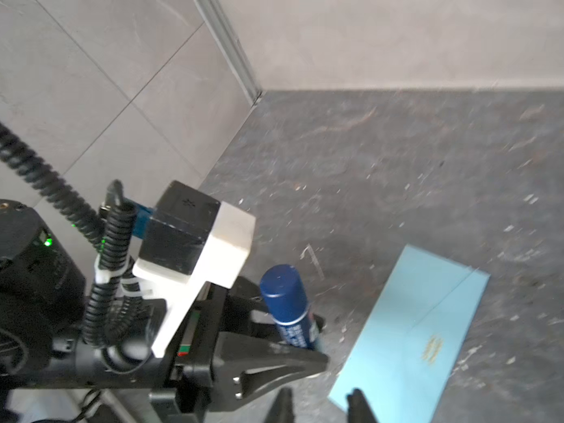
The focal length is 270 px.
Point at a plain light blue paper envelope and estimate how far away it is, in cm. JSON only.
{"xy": [401, 359], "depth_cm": 33.0}
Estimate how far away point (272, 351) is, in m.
0.177
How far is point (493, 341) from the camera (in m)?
0.310
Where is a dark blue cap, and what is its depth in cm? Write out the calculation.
Position in the image: (282, 288)
Edge pixels: (274, 266), (293, 321)
Span in pixels = sqrt((293 - 274)^2 + (321 - 266)^2) = 58 px
Real span ≈ 3.4 cm
Depth = focal length * real span / span in pixels = 270 * 3.4 / 58 = 15.8 cm
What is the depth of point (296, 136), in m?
0.614
